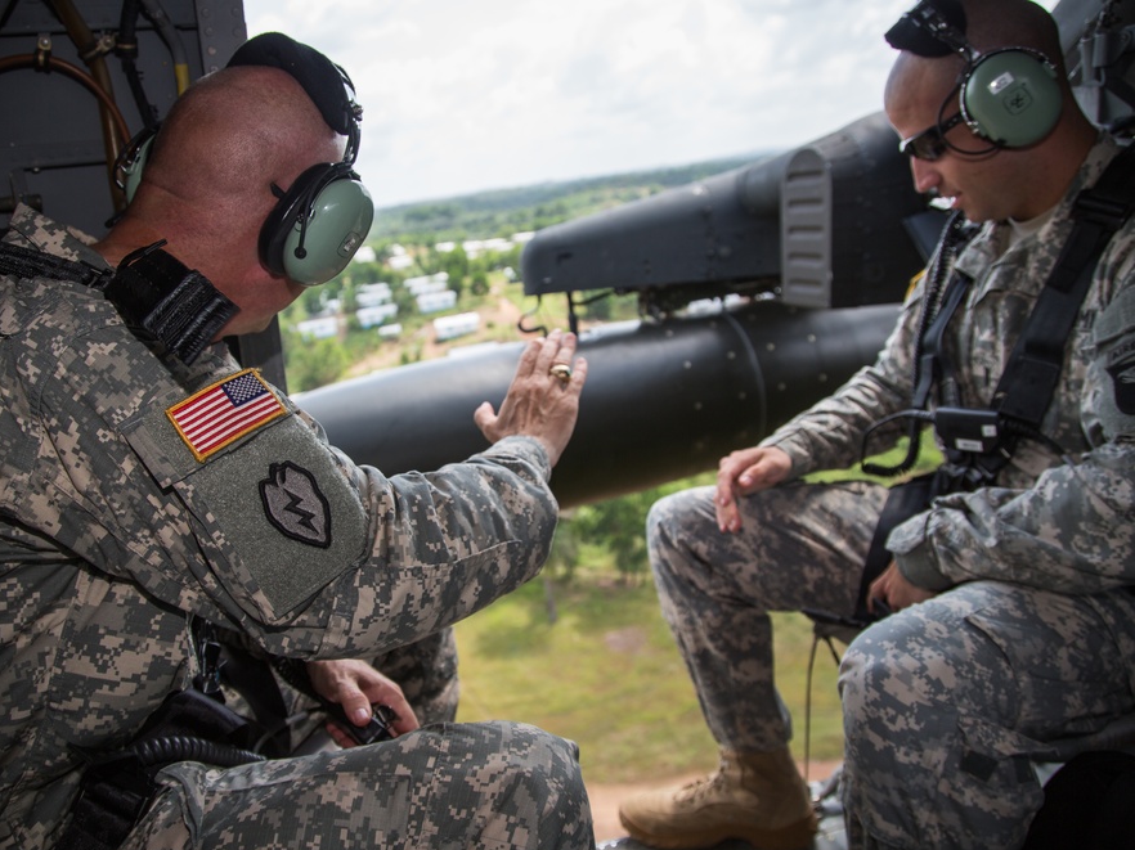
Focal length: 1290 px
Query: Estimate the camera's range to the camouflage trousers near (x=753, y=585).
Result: 146.7 cm.
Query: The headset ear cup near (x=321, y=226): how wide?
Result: 7.5 cm.
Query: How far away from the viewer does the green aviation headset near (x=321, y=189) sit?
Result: 107.0 cm.
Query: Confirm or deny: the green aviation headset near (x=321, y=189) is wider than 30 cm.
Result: No.
